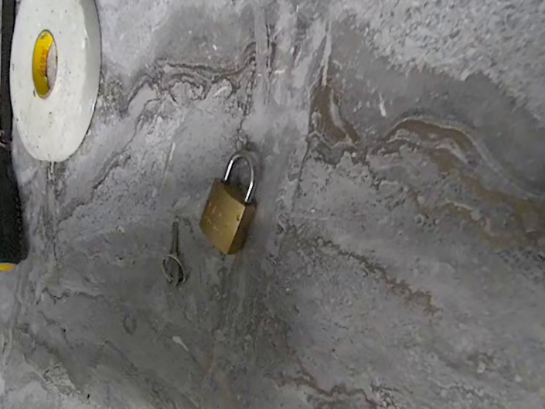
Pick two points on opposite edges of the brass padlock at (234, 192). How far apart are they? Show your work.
Physical size ≈ 4.3 cm
Edges: (217, 250), (246, 153)
Apparent size = √((246 - 217)² + (250 - 153)²) = 101 px
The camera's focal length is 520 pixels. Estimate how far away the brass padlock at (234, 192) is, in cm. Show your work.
Distance from the camera = focal length × physical size / apparent size = 520 × 4.3 / 101 = 22.1 cm
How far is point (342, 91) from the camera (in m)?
0.198
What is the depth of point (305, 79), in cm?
21.0
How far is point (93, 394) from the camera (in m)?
0.347
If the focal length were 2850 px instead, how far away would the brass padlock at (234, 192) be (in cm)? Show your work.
Distance from the camera = focal length × physical size / apparent size = 2850 × 4.3 / 101 = 121.3 cm
